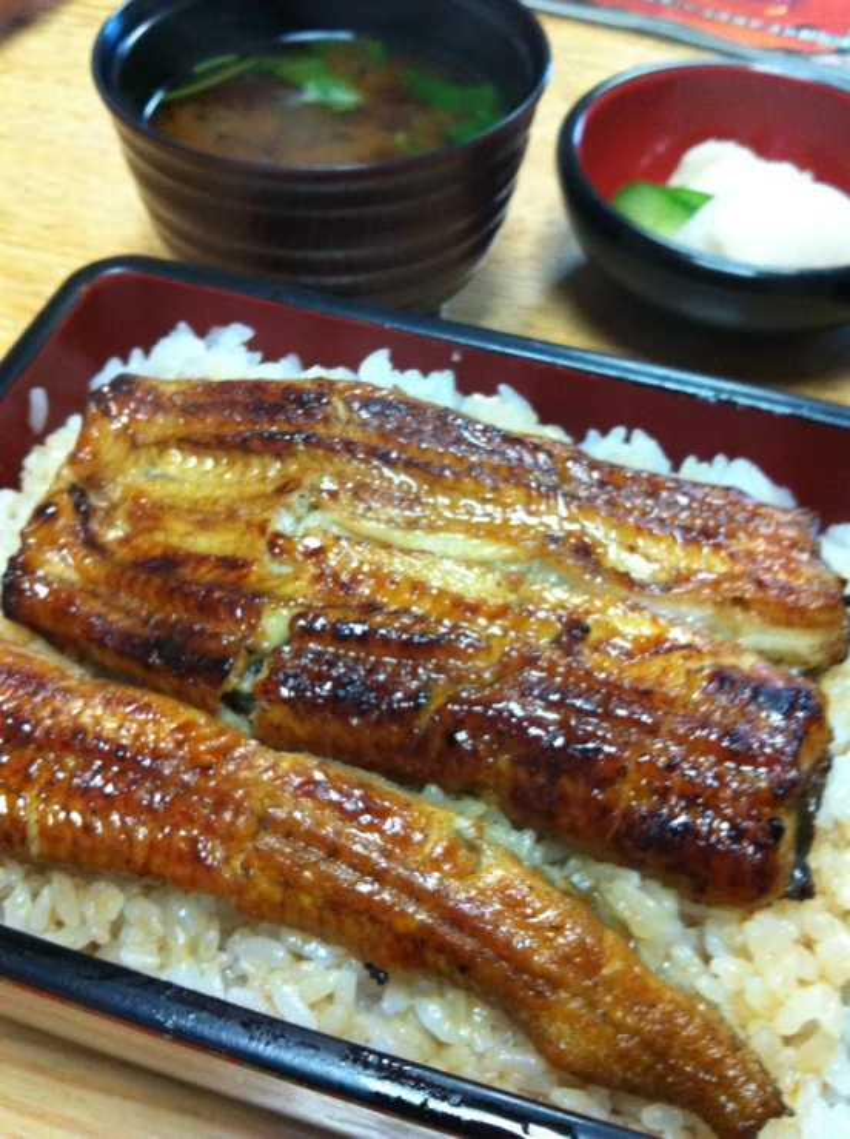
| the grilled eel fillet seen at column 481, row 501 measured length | 140 mm |
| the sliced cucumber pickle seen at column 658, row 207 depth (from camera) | 352 mm |
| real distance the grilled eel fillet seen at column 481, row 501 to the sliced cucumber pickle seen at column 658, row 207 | 112 mm |
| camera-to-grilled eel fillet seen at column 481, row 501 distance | 276 mm |
